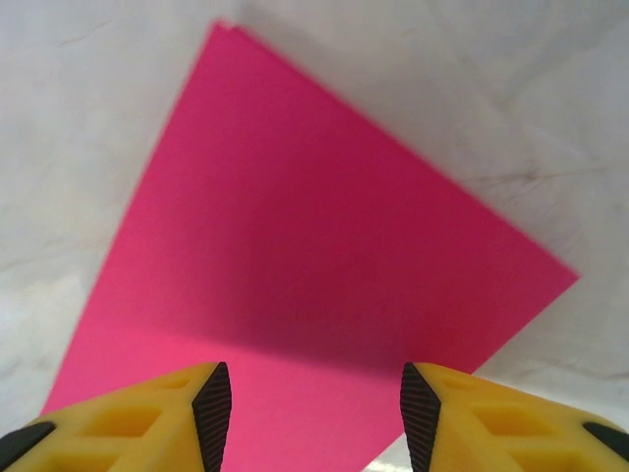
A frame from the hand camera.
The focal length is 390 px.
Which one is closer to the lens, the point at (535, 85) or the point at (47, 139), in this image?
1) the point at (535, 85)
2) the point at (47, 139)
1) the point at (535, 85)

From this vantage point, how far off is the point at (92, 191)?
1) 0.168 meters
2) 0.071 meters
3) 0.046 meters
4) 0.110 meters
4) 0.110 meters

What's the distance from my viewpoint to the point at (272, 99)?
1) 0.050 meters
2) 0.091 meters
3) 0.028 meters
2) 0.091 meters

